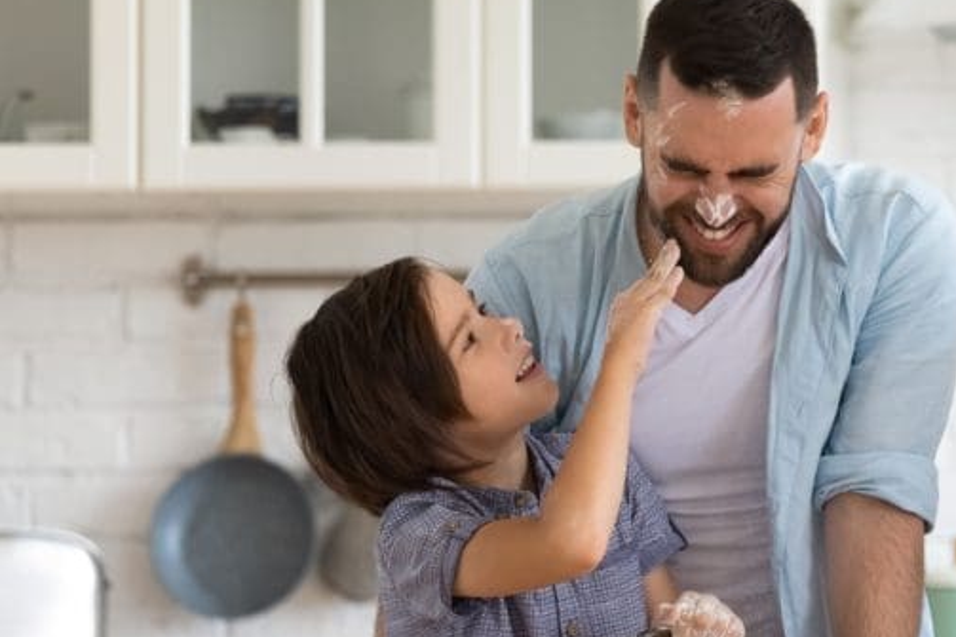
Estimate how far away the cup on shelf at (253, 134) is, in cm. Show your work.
Edge pixels: (217, 136), (277, 135)
True size ≈ 6.4 cm
Size in pixels = √((277 − 217)² + (136 − 135)²) = 60 px
Focal length ≈ 4930 px
Distance from the camera = focal length × true size ÷ size in pixels = 4930 × 6.4 ÷ 60 = 525.9 cm
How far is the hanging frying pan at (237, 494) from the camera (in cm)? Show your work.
Edge pixels: (252, 306), (152, 566)
True size ≈ 30.7 cm
Size in pixels = √((252 − 152)² + (566 − 306)²) = 279 px
Distance from the camera = focal length × true size ÷ size in pixels = 4930 × 30.7 ÷ 279 = 542.5 cm
